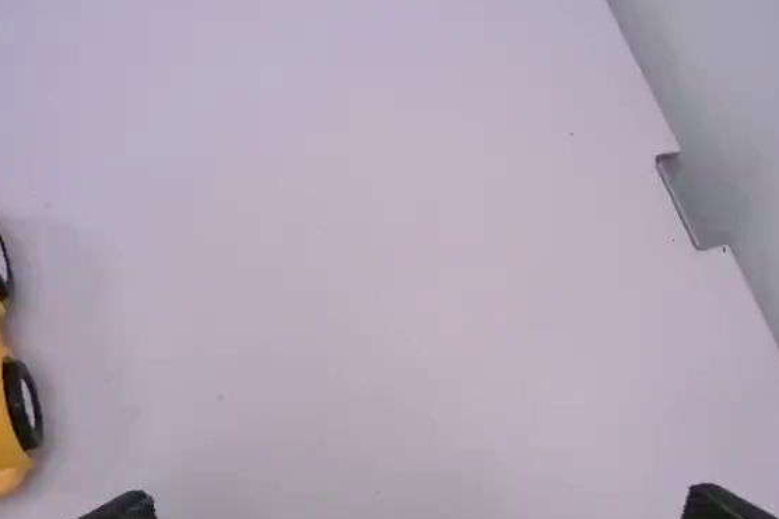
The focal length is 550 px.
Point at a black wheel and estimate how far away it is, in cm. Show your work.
Pixel: (23, 406)
Edge pixels: (15, 360), (30, 449)
Apparent span = sqrt((30 - 15)^2 + (449 - 360)^2) = 90 px
Physical span ≈ 2.6 cm
Depth = focal length * physical span / apparent span = 550 * 2.6 / 90 = 15.9 cm
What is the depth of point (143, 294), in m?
0.196
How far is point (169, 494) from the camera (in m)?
0.179
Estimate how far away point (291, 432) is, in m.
0.201
